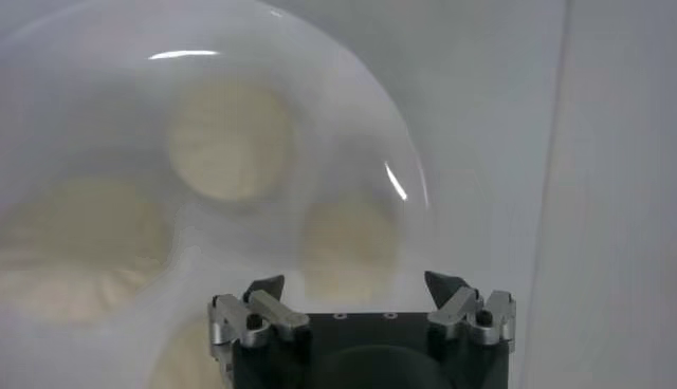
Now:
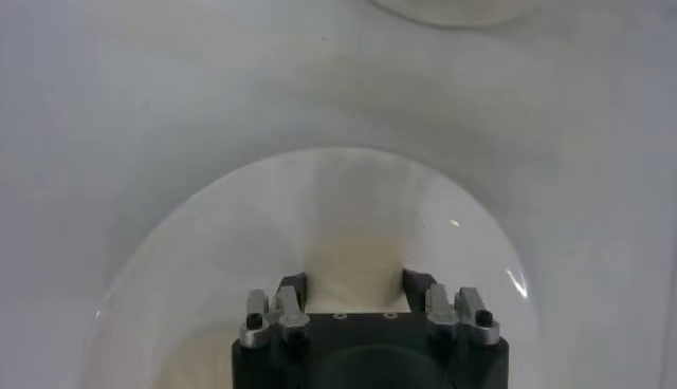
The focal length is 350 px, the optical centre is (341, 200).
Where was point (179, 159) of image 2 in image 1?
out of view
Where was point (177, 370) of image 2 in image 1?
[40, 219]
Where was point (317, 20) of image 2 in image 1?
out of view
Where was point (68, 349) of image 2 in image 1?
out of view
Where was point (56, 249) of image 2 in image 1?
out of view
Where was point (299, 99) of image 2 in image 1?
out of view
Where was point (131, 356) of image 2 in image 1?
out of view
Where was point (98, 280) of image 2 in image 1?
out of view
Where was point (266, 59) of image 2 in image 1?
out of view
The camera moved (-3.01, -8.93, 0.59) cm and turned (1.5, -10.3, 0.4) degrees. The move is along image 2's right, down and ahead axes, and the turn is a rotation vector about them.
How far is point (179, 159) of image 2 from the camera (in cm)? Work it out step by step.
In image 1: out of view, so can't triangulate
Estimated depth ≈ 22.2 cm
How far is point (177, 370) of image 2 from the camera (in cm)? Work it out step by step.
In image 1: (40, 219)
Lens distortion: small
With the camera's turn undone = (40, 219) rotated by (-1.5, 10.3, -0.4) degrees = (135, 227)
Disparity in y = 227 - 370 = -143 px
Pixels from centre = 227 - 200 = 27 px
Depth = (focal length * move down - pixels from centre * move ahead) / disparity = (350 * (-8.93) - 27 * 0.59) / (-143) = (-3125.5 - 15.93) / (-143) = -3141.43 / (-143) = 22.0 cm
